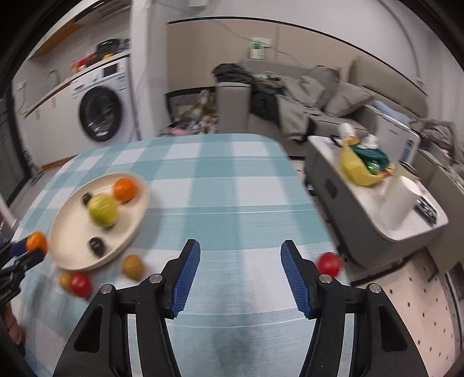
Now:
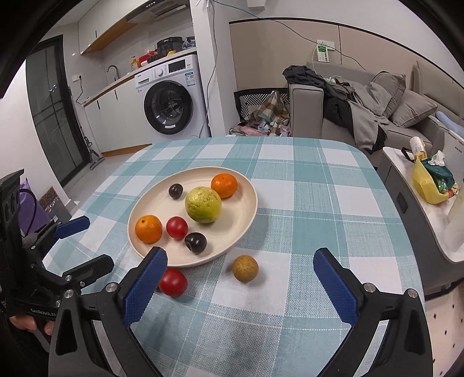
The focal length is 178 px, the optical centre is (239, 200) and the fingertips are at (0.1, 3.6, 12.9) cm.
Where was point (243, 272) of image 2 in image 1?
[129, 271]
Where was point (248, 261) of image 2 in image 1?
[131, 260]
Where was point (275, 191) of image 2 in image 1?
[175, 190]
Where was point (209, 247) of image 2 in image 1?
[109, 249]
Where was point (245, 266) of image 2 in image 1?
[129, 265]
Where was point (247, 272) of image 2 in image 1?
[132, 270]
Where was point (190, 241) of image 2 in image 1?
[91, 245]
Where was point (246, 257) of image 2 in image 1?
[131, 256]
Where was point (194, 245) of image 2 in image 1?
[95, 249]
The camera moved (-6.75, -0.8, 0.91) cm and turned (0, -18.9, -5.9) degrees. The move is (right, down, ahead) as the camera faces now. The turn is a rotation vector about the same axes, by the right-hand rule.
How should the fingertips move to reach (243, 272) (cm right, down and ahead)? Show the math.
In image 1: (129, 271)
Lens distortion: too large to triangulate
Depth ≈ 16.3 cm
Right of the camera ≈ 0.4 cm
Down from the camera ≈ 7.0 cm
From the fingertips = (right, down, depth) - fingertips = (0.4, 7.0, 16.3) - (0.1, 3.6, 12.9) = (0.3, 3.4, 3.4) cm
Would closing now pinch that exact spot? no
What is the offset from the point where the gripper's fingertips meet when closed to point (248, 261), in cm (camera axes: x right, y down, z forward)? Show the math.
In image 1: (131, 260)
Lens distortion: too large to triangulate
Depth ≈ 16.8 cm
Right of the camera ≈ 0.8 cm
Down from the camera ≈ 6.0 cm
From the fingertips = (right, down, depth) - fingertips = (0.8, 6.0, 16.8) - (0.1, 3.6, 12.9) = (0.7, 2.4, 3.9) cm
Would closing now pinch that exact spot? no
